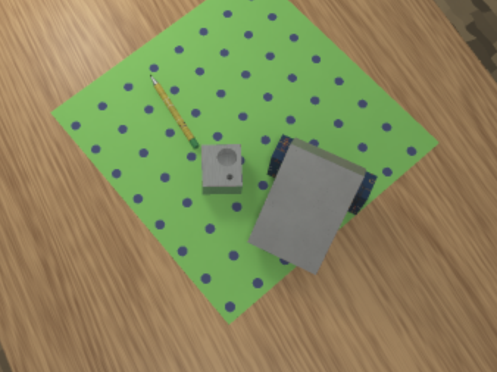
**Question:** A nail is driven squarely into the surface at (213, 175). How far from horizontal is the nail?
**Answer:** approximately 90 deg

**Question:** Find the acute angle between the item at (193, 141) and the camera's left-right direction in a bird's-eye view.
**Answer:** approximately 58 deg

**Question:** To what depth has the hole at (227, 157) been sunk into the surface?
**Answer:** approximately 0.7 inches

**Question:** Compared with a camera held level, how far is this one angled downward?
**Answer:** approximately 70 deg

